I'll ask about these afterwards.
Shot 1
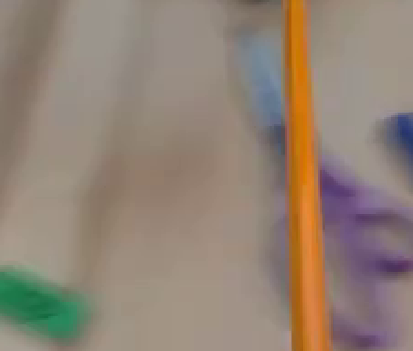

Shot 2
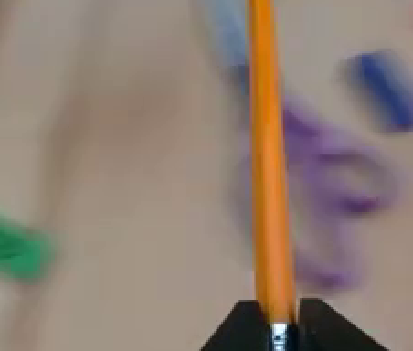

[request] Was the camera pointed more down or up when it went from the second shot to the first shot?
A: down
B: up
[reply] B: up
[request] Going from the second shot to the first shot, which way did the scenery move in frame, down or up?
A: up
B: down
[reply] B: down
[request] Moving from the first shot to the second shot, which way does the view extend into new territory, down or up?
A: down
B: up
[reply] A: down
